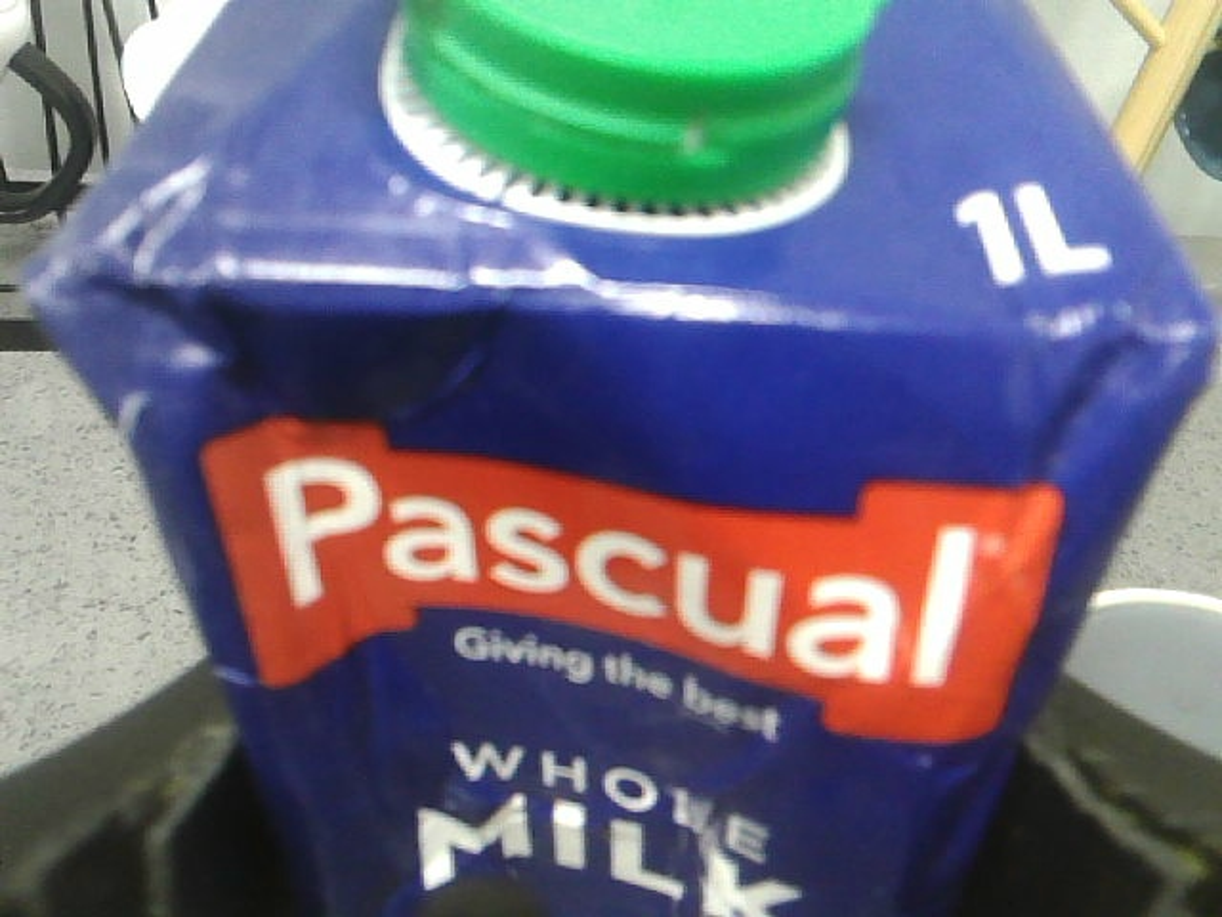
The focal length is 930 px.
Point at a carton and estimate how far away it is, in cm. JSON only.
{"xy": [631, 383], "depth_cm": 5.1}
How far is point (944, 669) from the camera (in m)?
0.060
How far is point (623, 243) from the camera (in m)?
0.052
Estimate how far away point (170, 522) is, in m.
0.058
